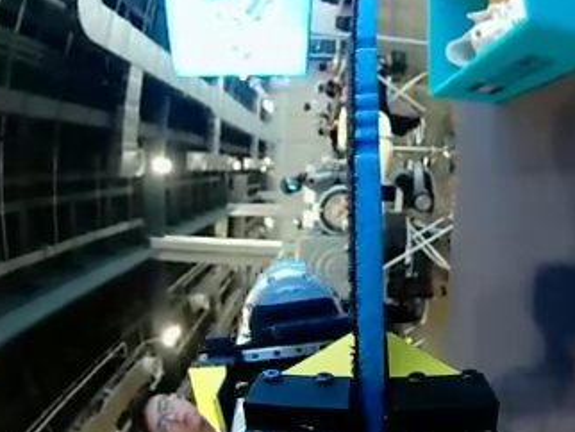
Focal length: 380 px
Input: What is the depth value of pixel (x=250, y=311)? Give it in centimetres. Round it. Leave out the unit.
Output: 28
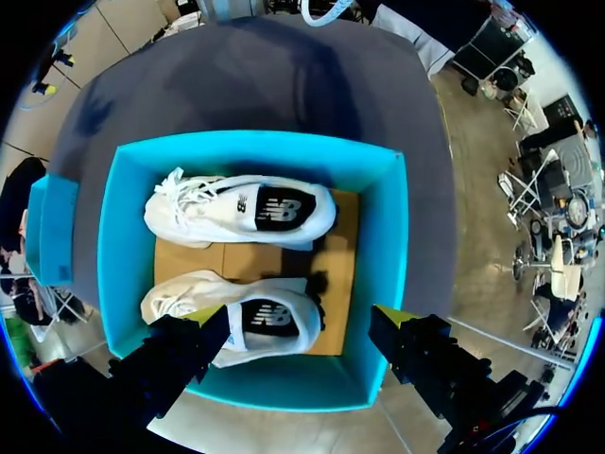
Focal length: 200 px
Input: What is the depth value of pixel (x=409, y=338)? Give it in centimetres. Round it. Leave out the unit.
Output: 6
